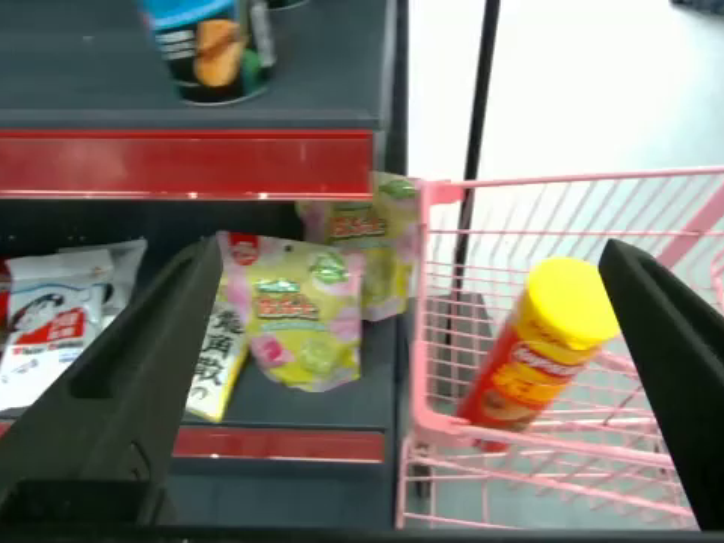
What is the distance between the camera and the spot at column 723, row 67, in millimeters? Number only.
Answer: 2123
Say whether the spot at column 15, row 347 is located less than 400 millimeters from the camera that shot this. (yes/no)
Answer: no
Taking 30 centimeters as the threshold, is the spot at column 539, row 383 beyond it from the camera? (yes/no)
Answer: yes
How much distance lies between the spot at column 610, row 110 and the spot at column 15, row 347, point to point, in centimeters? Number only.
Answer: 205.0
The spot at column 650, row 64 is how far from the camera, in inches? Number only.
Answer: 85.0
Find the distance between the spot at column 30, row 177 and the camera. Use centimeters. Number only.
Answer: 31.0
